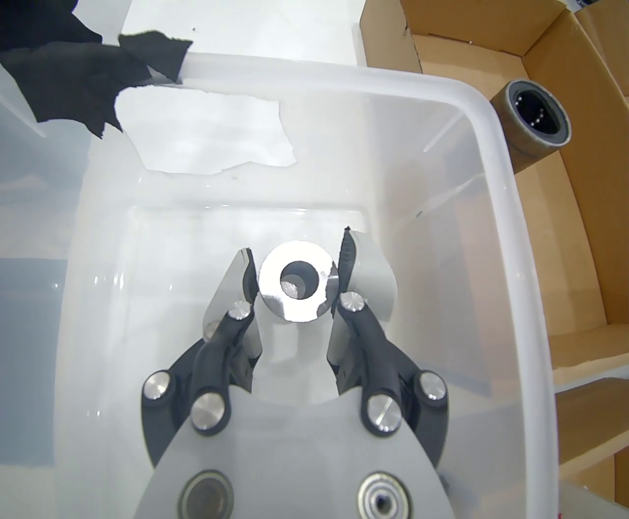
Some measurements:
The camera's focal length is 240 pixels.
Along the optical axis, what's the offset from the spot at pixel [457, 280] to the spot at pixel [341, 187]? 59 mm.
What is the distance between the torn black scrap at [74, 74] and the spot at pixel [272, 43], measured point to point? 196 mm.
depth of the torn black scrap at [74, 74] 73 mm.
